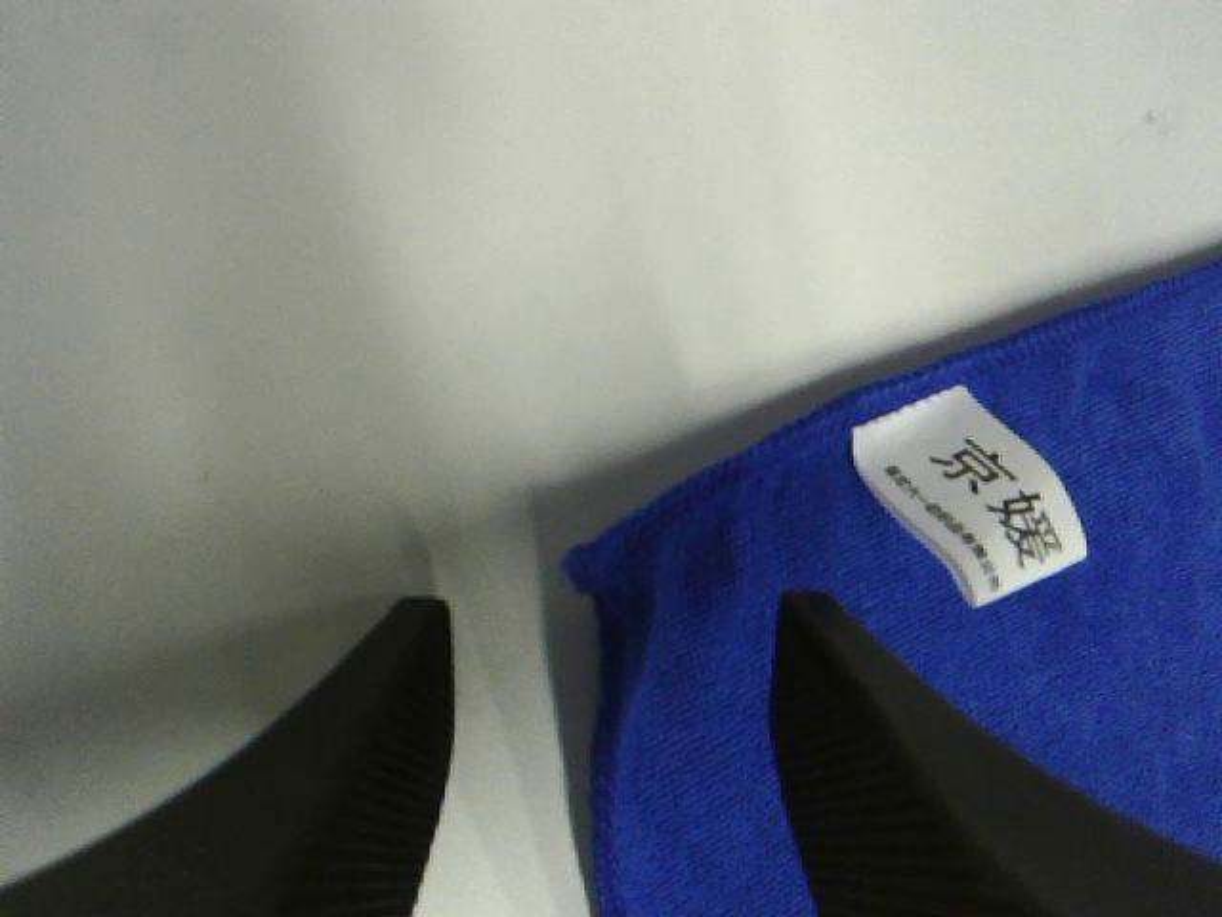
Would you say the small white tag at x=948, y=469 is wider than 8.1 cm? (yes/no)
No

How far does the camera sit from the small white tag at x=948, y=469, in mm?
Roughly 151 mm.

